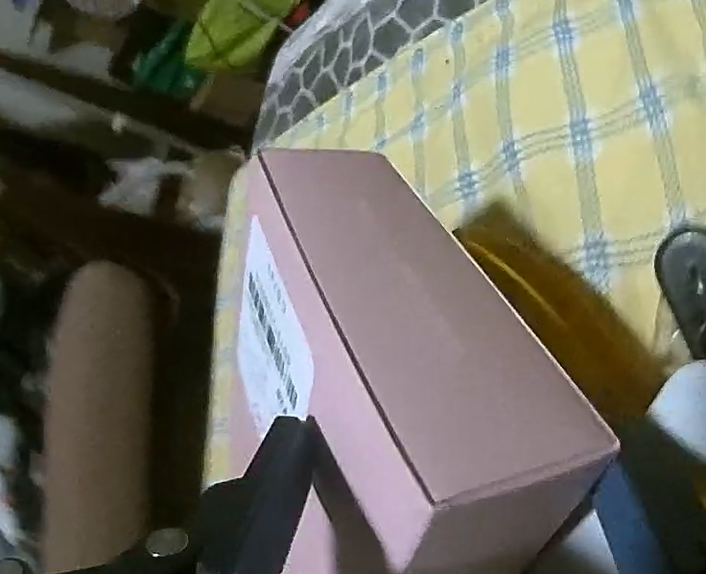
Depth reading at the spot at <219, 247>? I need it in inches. about 36.0 inches
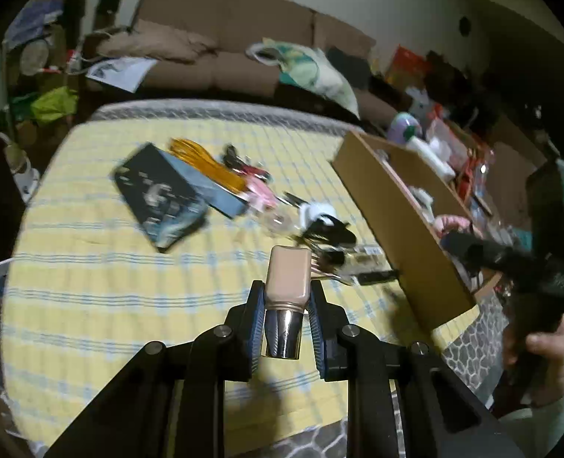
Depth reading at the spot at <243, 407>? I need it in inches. about 6.0 inches
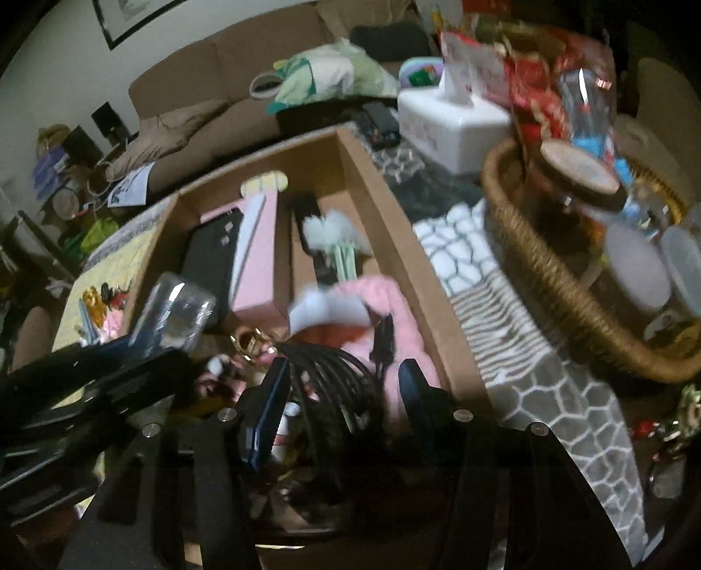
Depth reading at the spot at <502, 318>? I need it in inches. about 7.9 inches
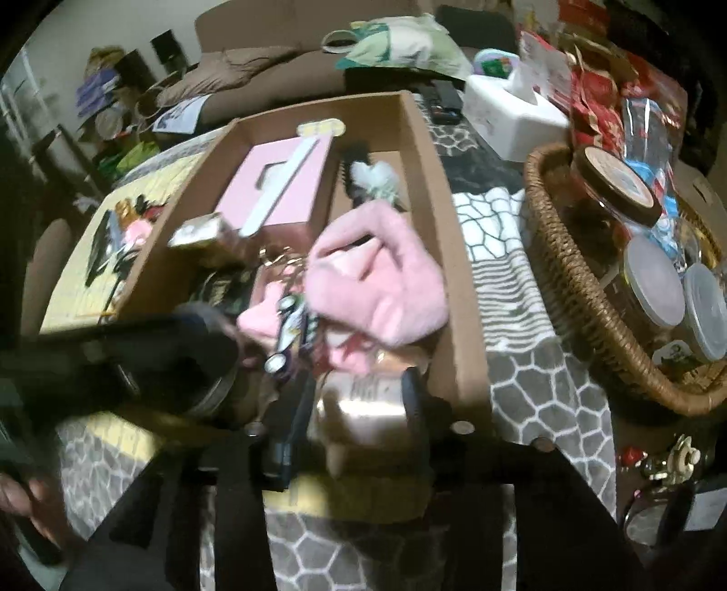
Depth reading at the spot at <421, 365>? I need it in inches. about 6.0 inches
